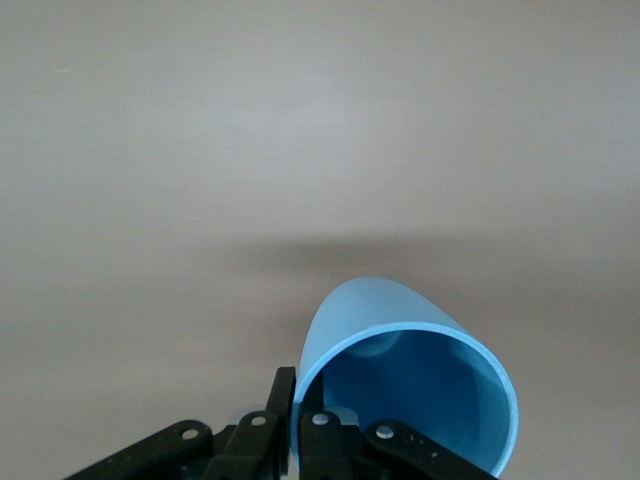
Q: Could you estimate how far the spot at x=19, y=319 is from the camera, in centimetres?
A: 35.7 cm
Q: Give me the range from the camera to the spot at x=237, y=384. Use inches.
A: 14.7 in
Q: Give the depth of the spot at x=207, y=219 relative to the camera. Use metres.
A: 0.342 m
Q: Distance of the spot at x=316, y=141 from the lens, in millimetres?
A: 330 mm
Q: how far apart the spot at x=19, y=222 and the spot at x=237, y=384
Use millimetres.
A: 245 mm
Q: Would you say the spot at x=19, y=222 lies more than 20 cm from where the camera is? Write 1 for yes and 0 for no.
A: 1
